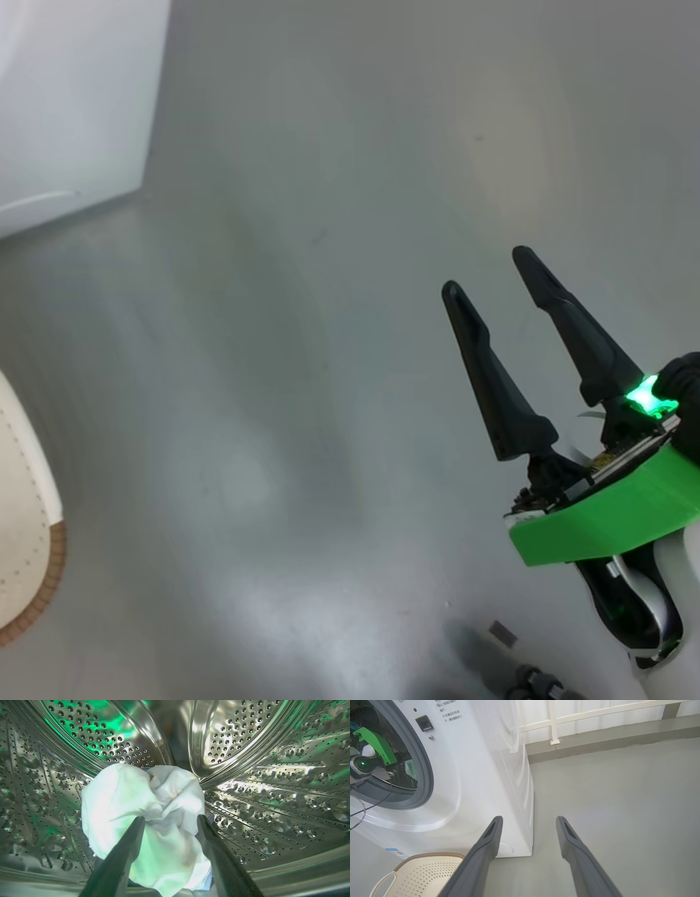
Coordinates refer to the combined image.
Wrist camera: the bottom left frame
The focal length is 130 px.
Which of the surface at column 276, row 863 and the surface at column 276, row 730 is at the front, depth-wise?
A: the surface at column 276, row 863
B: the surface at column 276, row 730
A
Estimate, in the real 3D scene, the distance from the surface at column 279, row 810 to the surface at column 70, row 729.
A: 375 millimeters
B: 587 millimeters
A
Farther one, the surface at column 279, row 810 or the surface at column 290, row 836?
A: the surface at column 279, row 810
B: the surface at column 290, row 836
A
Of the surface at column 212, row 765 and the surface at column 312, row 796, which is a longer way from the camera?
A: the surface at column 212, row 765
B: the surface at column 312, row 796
A
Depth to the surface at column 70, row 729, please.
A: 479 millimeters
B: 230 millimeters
B
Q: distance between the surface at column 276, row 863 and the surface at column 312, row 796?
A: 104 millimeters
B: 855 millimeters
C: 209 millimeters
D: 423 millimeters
A
